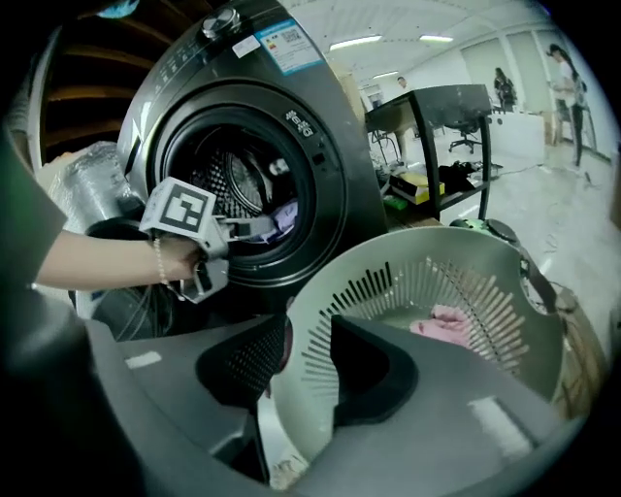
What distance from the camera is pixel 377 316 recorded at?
355 mm

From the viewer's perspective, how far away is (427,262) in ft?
0.778

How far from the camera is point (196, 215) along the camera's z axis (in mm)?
153

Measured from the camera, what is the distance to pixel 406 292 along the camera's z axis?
0.305 metres

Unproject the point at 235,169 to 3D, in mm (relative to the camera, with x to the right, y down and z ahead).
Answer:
(-369, -372, 640)

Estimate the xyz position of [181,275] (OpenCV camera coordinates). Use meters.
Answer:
(-0.172, 0.042, 0.158)

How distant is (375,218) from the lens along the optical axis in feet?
0.928

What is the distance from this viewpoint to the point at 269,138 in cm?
21.1

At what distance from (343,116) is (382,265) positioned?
0.268m

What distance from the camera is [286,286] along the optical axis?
16.22 inches

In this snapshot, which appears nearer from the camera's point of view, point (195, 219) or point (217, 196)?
point (195, 219)

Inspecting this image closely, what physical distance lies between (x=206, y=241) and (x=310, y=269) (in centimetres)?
25.7

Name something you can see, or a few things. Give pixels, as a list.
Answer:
- pink garment [450,324]

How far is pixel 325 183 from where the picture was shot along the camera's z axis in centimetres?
25.1

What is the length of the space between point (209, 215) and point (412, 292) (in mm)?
427

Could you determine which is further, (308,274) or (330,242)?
(308,274)

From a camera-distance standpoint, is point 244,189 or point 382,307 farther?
point 244,189

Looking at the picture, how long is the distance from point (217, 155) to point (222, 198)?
201mm
